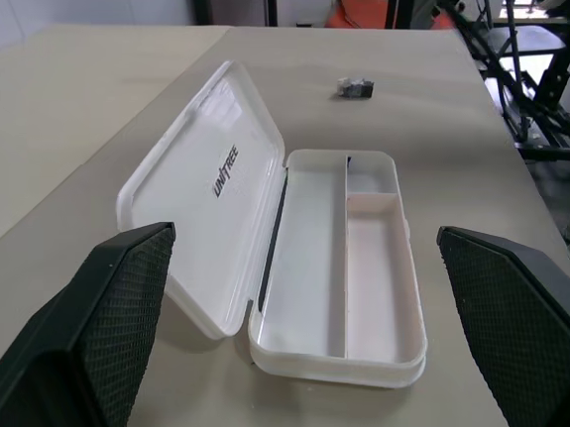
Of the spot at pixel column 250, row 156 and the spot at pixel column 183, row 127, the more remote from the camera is the spot at pixel column 250, row 156.
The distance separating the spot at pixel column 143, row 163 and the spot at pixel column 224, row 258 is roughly 3.0 inches.
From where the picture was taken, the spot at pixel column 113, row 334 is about 2.6 inches away.
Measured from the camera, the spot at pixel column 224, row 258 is 8.4 inches away.
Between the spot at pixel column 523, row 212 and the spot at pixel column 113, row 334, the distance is 11.6 inches.
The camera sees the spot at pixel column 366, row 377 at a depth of 7.2 inches.
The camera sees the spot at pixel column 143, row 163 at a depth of 6.2 inches.
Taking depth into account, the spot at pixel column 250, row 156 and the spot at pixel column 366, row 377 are 6.3 inches apart.
